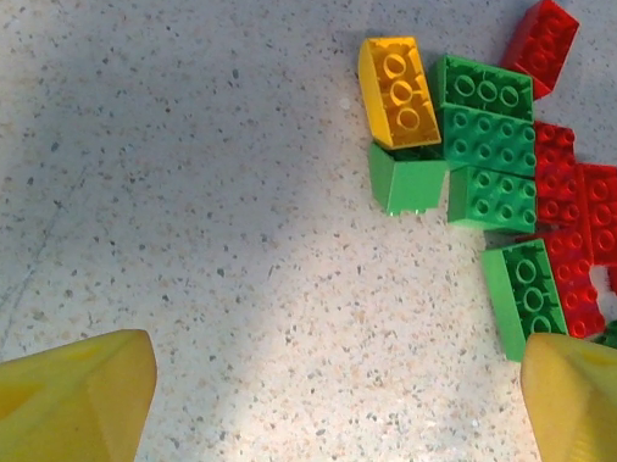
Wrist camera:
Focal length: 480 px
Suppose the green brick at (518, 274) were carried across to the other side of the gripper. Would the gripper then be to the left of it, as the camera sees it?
no
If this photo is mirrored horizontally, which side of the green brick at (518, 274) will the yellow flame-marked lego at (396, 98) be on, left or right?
right
